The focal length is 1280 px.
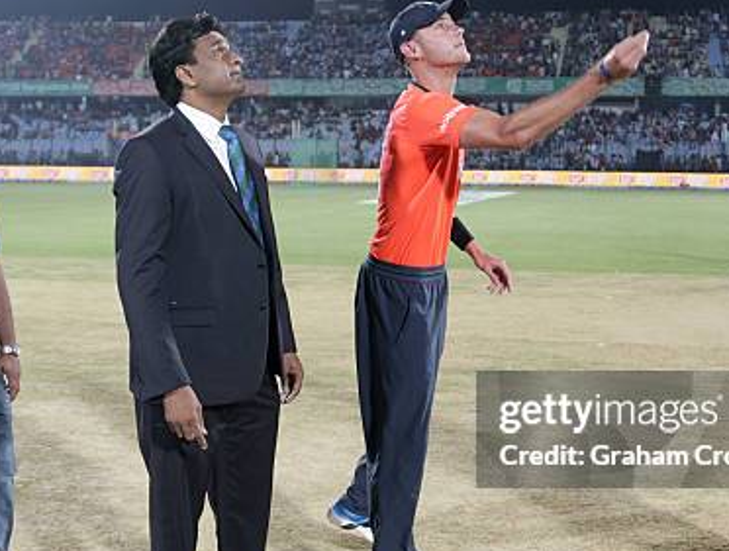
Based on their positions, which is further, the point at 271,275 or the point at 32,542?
the point at 32,542

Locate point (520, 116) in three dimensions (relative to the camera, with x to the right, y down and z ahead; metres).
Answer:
(0.54, -0.55, 4.41)

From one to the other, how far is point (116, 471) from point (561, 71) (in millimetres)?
57397

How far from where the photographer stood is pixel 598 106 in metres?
60.9

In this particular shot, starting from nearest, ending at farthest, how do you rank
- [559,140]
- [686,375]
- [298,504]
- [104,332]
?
[298,504] < [686,375] < [104,332] < [559,140]

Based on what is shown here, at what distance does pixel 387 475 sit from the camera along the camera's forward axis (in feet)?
18.0

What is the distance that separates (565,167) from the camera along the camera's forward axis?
52.6 m

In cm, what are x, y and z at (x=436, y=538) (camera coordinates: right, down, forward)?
(37, 135, 659)

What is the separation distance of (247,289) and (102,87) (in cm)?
6017

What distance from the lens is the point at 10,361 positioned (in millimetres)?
5770

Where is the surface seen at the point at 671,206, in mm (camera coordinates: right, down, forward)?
(8303, -1856, 34604)

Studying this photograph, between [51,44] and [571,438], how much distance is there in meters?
64.3

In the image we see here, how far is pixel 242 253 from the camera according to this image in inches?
185

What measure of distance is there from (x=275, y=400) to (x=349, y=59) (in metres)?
62.9

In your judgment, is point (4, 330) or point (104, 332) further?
point (104, 332)

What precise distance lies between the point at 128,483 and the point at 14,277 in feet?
37.2

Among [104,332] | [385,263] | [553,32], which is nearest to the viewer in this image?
[385,263]

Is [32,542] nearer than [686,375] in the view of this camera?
Yes

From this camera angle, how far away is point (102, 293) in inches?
651

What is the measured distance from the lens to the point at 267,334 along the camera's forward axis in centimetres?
487

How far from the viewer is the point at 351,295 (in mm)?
16000

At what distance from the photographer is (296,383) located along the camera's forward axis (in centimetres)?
511

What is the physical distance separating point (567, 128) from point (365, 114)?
33.3 ft
